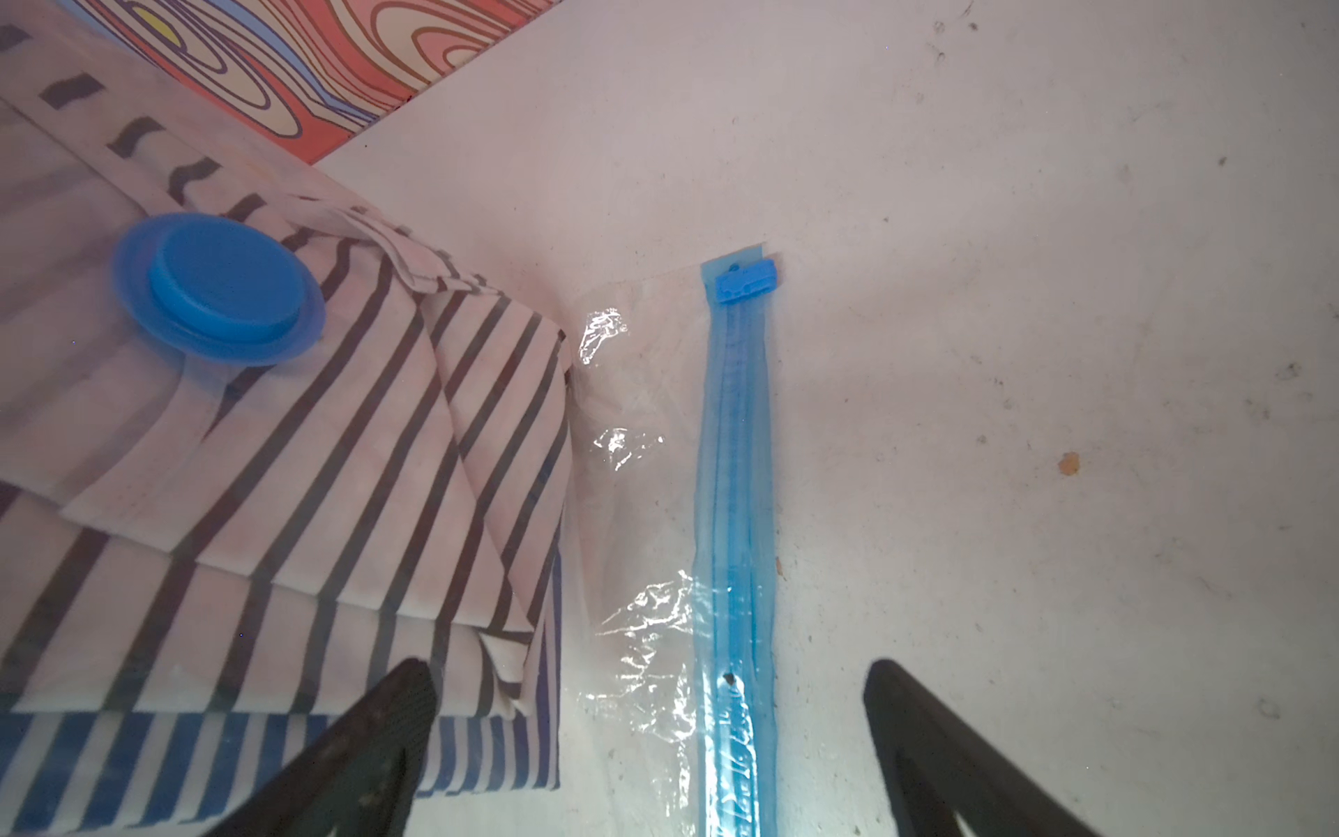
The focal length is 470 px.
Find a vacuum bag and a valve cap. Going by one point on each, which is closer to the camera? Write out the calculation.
Vacuum bag: at (623, 450), depth ≈ 25.3 cm
Valve cap: at (221, 286), depth ≈ 14.6 cm
Compare the depths: 14.6 < 25.3
Closer: valve cap
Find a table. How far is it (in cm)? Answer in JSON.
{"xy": [1014, 361], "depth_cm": 18.6}
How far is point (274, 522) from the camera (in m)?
0.142
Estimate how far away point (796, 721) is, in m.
0.188
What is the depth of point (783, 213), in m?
0.247
